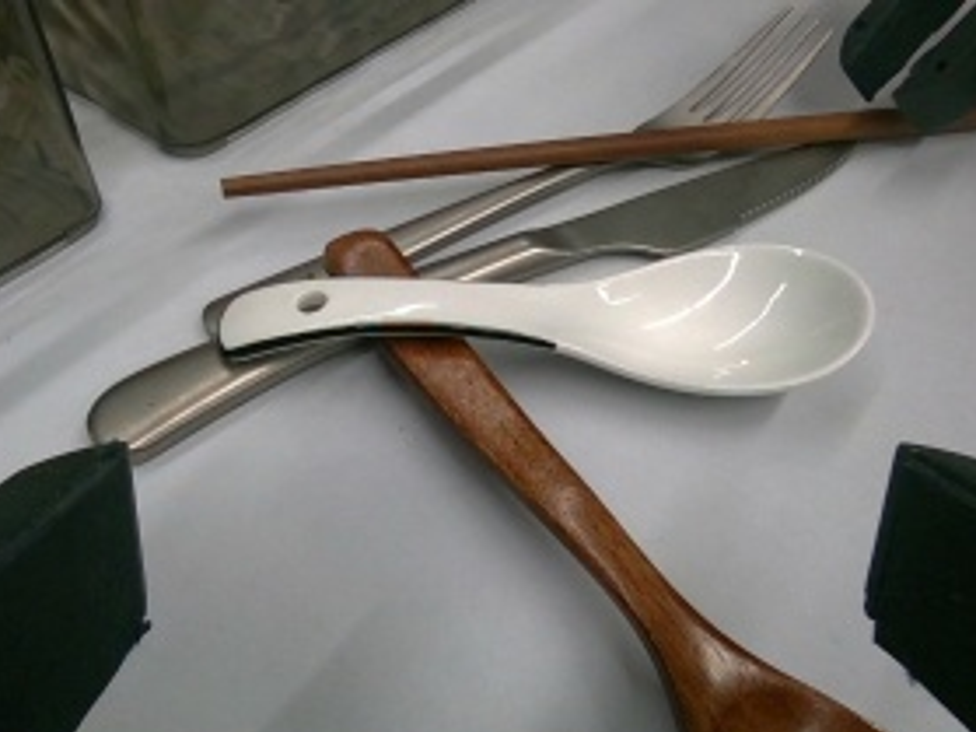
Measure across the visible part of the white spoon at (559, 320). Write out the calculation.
Physical span ≈ 13.2 cm
Edges: (222, 320), (872, 320)
Apparent span = 872 - 222 = 650 px
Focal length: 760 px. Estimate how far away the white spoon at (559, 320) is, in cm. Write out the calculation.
Distance = focal length · physical span / apparent span = 760 · 13.2 / 650 = 15.4 cm
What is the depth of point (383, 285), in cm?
15.4
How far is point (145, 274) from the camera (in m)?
0.179
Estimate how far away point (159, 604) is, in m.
0.131
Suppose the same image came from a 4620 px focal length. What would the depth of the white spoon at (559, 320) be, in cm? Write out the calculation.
Distance = focal length · physical span / apparent span = 4620 · 13.2 / 650 = 93.8 cm
